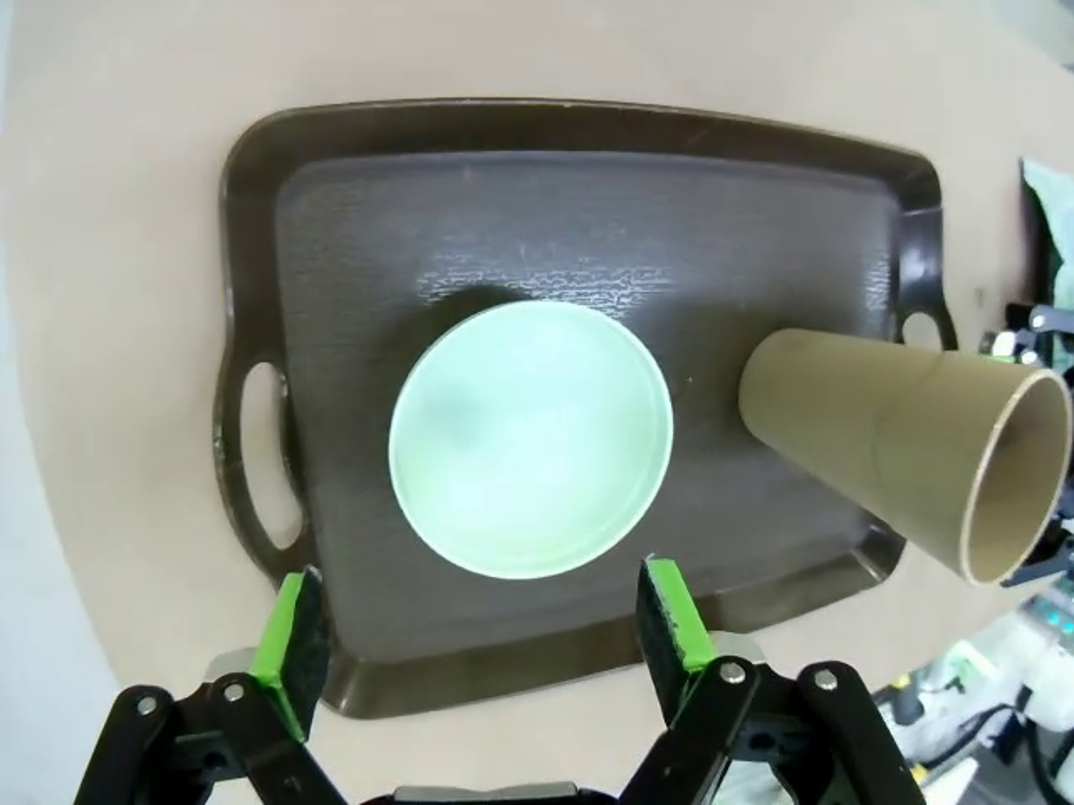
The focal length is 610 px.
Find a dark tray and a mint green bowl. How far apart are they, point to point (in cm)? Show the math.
Dark tray: at (381, 222), depth ≈ 24.8 cm
Mint green bowl: at (531, 435), depth ≈ 26.7 cm
Gap across the image ≈ 11.2 cm
Depth gap = 26.7 - 24.8 = 1.9 cm
Distance = √(gap across the image² + depth gap²) = √(11.2² + 1.9²) = 11.4 cm
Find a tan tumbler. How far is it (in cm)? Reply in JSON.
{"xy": [948, 443], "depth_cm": 17.9}
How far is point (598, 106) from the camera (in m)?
0.235
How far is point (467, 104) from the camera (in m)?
0.221
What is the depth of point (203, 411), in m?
0.249
